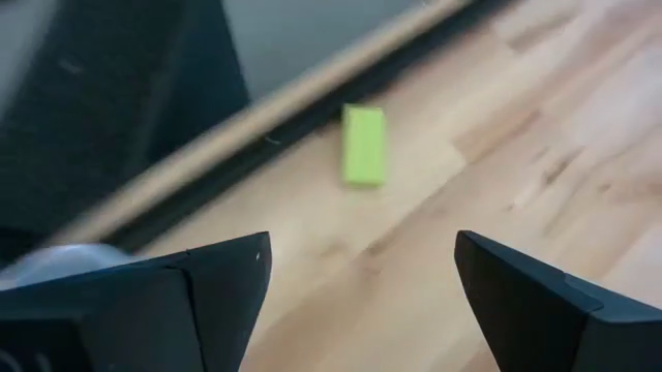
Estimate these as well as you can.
depth to the green block - 263 millimetres
